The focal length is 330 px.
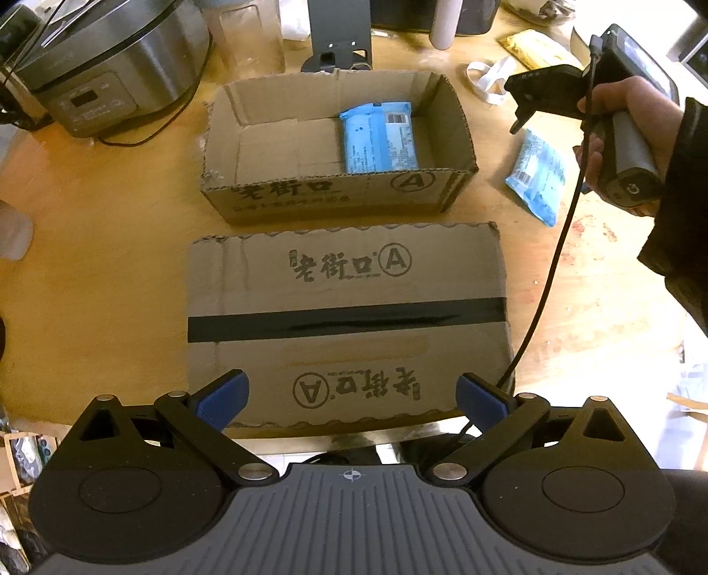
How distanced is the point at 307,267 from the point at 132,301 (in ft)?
0.711

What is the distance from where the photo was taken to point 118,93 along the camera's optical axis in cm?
23.8

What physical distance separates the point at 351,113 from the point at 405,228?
17.6cm

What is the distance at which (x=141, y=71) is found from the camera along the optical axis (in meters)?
0.229

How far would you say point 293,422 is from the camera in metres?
0.198

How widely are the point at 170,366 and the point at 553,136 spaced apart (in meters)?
0.550

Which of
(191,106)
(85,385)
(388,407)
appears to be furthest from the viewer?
(191,106)

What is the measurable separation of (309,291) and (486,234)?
5.28 inches

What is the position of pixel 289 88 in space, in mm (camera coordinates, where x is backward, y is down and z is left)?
(-280, -214, 63)

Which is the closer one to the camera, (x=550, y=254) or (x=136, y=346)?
(x=136, y=346)

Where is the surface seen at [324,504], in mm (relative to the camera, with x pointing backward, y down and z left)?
(-51, 37, 5)

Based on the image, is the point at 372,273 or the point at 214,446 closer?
the point at 214,446

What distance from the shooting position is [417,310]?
21.4 centimetres

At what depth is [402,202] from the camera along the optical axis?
29.0cm

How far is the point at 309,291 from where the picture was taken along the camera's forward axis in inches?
8.39

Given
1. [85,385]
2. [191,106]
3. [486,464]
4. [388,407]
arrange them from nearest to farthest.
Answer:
[486,464], [388,407], [85,385], [191,106]

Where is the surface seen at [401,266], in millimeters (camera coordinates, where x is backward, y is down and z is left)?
(-219, -22, -34)

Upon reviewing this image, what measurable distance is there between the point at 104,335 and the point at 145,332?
6.1 cm

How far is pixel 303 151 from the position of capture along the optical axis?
0.323 metres

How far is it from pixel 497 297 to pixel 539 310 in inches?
5.01

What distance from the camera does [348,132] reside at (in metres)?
0.309

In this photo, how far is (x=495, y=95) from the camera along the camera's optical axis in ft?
1.116
